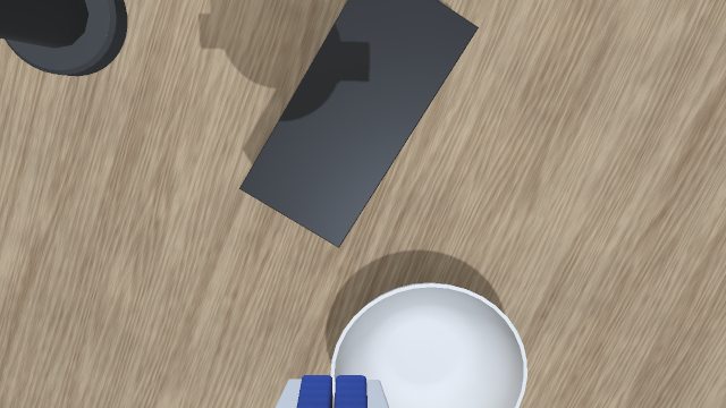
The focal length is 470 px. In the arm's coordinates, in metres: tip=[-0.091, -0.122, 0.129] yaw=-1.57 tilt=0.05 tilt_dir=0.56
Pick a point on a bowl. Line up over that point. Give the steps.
Bowl: pixel (435, 349)
Spot straight below the gripper: (354, 213)
Offset right in the picture: about 0.071 m
Offset up in the picture: about -0.134 m
Picture right, in the arm's axes = (cos(yaw), sin(yaw)) = (cos(-1.57), sin(-1.57)) = (0.001, -1.000)
Picture up, in the arm's axes = (-sin(yaw), cos(yaw)) = (1.000, 0.001)
Move = offset right * picture right + offset up * picture up = 0.071 * (0.001, -1.000) + (-0.134) * (1.000, 0.001) = (-0.134, -0.071) m
Goal = tip + move = (-0.091, -0.122) + (-0.134, -0.071) = (-0.225, -0.193) m
Length of the move = sqrt((-0.134)^2 + (-0.071)^2) = 0.152 m
Lined up before moving (within 0.02 m)? 0.152 >= 0.02, so no
